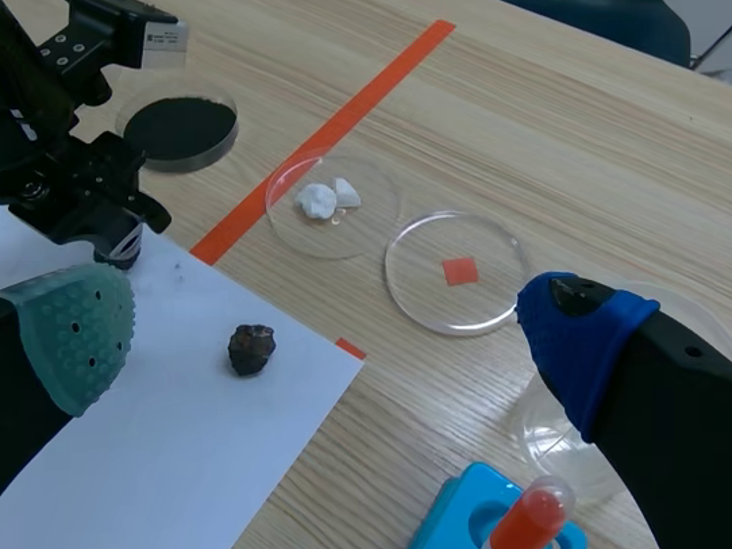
less depth (the point at <84, 523> vs the point at <266, 15>) = point at <84, 523>
the point at <62, 6> distance from viewpoint (inches) = 19.3
the point at <713, 240> depth (from camera) (inches) = 13.8
distance camera to the point at <210, 326> (inches) = 12.4
the point at <482, 402> camera range (inches) = 11.4
the point at <411, 529> observed depth (inches) = 10.1
the point at <411, 529> to the point at <482, 402> straight line (inches) = 3.0
